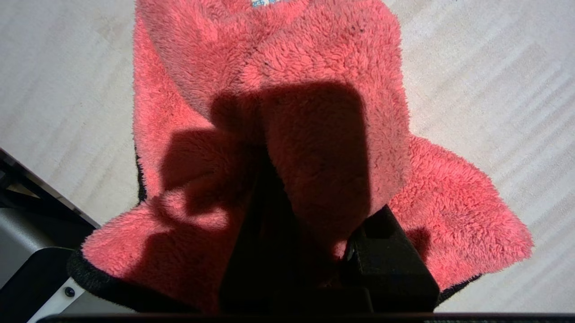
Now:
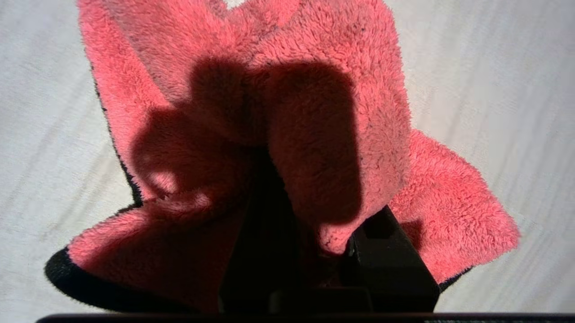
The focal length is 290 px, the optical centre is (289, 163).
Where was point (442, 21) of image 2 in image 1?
out of view
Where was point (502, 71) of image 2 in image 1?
out of view
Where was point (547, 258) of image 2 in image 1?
out of view
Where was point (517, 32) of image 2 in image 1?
out of view
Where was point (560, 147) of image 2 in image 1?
out of view
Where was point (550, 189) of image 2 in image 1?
out of view
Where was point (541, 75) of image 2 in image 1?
out of view
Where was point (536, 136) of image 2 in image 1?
out of view
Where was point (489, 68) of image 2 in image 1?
out of view
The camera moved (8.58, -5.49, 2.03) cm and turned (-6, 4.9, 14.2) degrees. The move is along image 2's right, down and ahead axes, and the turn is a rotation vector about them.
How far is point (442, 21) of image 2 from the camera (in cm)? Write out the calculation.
In image 1: out of view, so can't triangulate
Depth by eye ≈ 14.6 cm
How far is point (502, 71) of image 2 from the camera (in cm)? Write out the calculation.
In image 1: out of view, so can't triangulate
Depth by eye ≈ 15.1 cm
